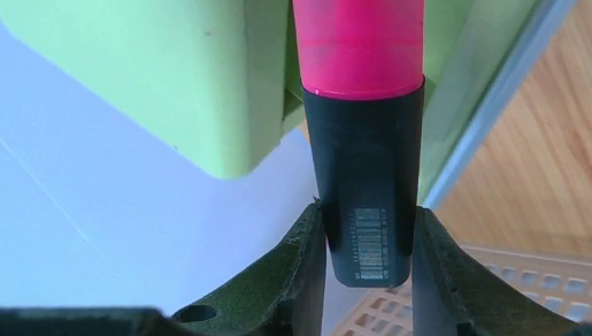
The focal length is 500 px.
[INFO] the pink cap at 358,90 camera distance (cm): 9.8
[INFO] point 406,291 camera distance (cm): 44.7
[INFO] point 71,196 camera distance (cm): 48.7
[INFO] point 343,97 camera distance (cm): 10.0
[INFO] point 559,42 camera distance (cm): 24.9
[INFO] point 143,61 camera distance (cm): 18.0
